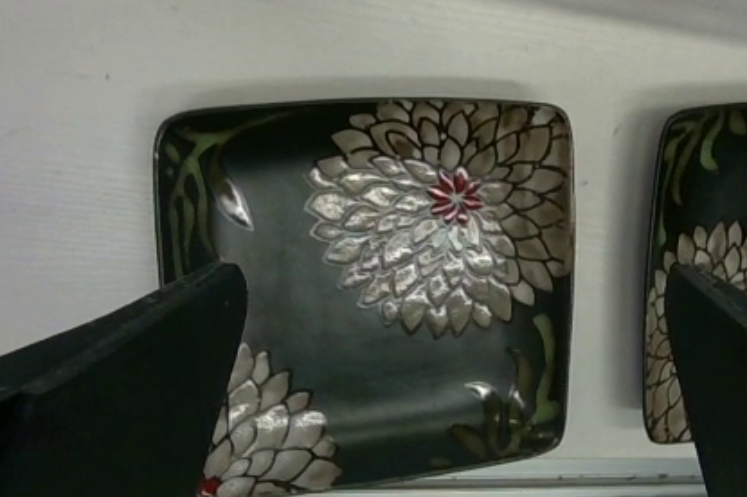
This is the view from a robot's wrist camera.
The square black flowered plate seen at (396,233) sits 7.6 inches from the gripper's fingertips.
